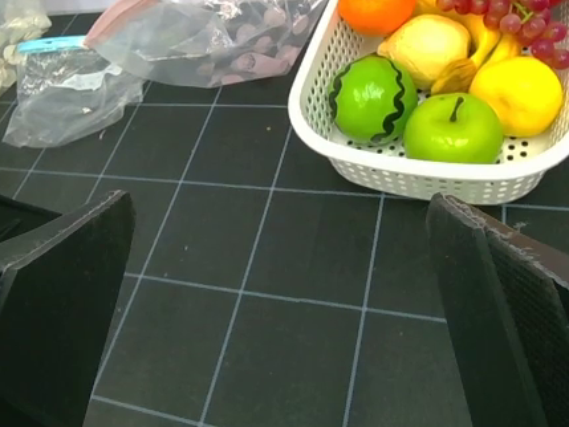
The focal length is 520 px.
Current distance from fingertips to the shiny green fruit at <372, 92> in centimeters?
31.9
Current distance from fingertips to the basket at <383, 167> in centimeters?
25.5
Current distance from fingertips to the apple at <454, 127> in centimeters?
29.8
